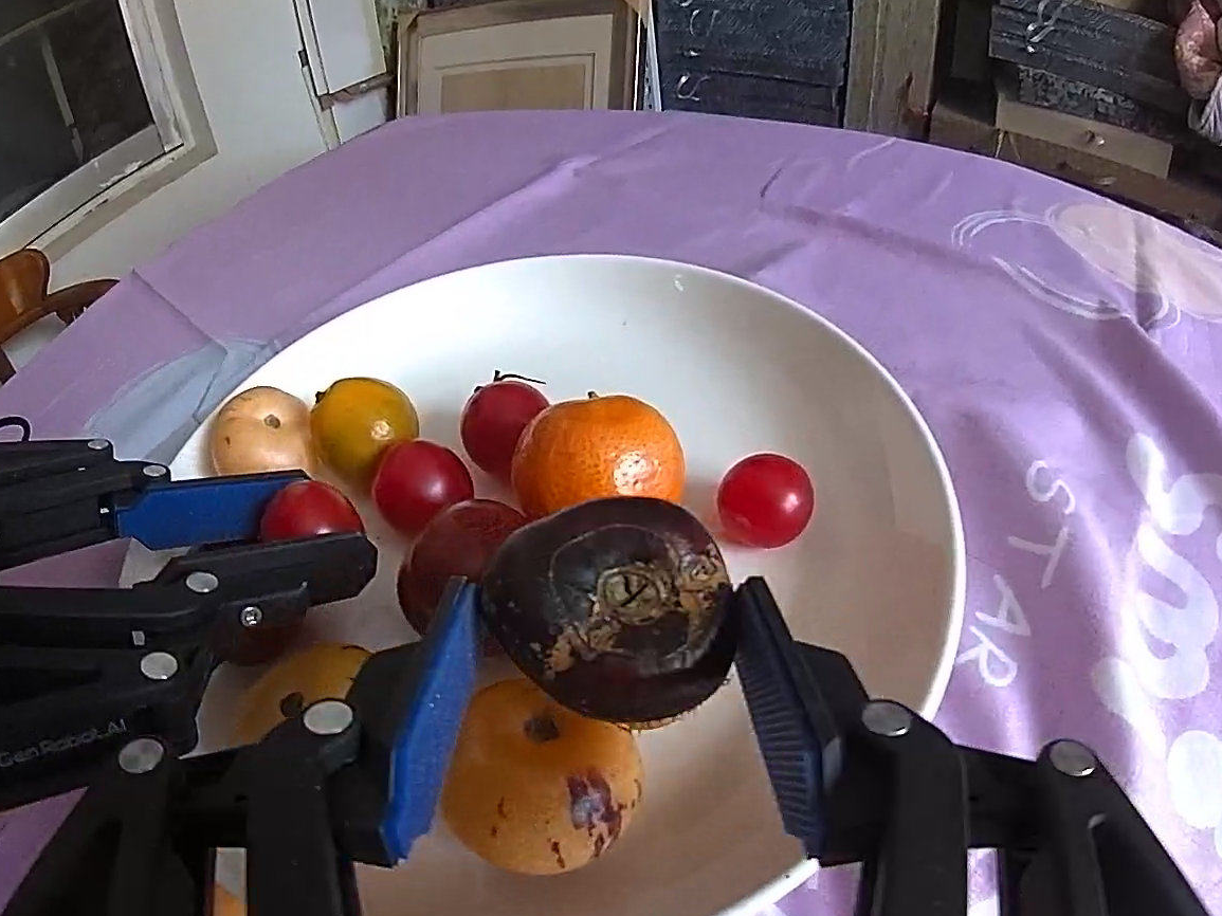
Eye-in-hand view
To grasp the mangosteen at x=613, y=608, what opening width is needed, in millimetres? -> 42 mm
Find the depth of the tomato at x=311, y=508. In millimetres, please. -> 155 mm
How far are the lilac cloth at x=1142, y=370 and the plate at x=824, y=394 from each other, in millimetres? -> 182 mm
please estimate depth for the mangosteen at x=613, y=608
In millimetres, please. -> 107 mm
